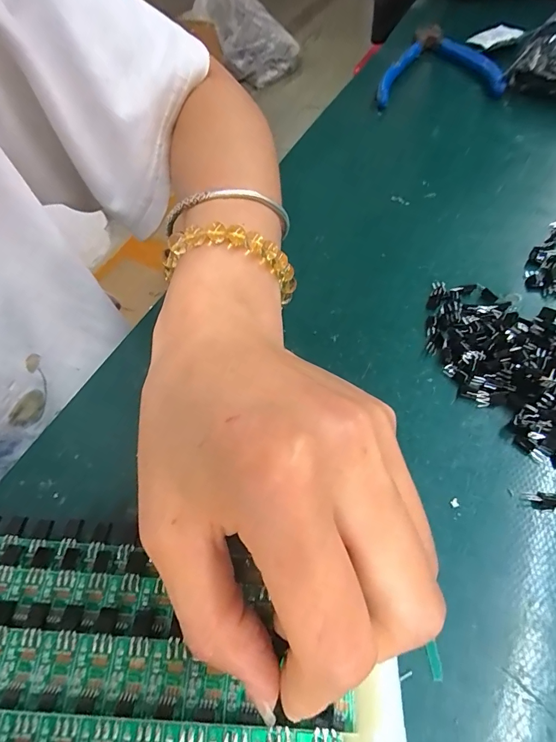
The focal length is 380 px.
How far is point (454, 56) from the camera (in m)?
0.324
